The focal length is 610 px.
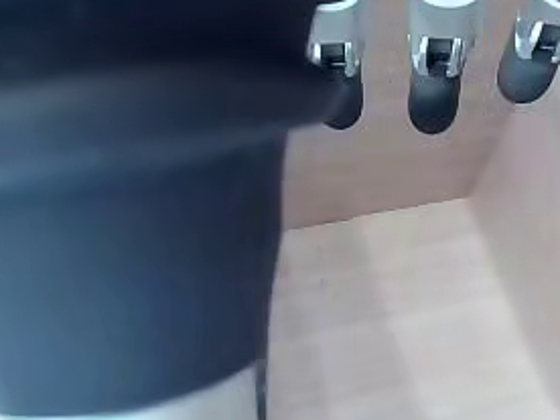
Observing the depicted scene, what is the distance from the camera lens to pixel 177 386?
6.9cm

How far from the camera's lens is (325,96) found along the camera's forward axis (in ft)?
0.222

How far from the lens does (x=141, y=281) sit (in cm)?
6.4

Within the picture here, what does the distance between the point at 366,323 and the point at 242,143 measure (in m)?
0.515

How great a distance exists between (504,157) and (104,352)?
0.524m

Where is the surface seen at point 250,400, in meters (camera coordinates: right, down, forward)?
(-0.004, 0.027, 0.084)

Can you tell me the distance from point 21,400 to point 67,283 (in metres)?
0.016

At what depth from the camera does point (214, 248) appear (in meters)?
0.066

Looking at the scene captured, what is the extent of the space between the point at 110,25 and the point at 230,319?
3.3 centimetres

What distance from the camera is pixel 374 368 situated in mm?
535

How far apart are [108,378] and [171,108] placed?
0.104 ft

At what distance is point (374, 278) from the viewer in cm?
58.2

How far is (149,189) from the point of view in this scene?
0.058 metres

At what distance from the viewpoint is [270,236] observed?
0.261ft

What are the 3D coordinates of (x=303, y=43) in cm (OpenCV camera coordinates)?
(0.3, -1.7, 6.6)

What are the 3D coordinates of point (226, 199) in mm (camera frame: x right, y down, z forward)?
(-5, -1, 63)

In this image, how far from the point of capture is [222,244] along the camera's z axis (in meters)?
0.066
